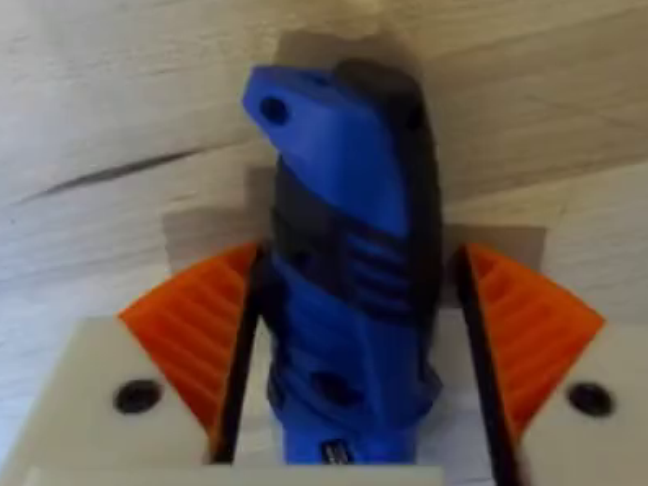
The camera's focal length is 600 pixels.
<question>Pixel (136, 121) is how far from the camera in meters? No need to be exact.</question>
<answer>Somewhere near 0.18m.</answer>
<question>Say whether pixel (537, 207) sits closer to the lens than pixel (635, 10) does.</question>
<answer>nope</answer>
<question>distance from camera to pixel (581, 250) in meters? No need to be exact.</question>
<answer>It's roughly 0.20m from the lens.</answer>
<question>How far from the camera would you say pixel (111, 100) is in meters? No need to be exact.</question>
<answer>I'd say 0.18m.</answer>
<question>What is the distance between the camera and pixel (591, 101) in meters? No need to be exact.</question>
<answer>About 0.17m.</answer>
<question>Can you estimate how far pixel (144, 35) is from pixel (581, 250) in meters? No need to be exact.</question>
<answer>Around 0.15m, point to point.</answer>
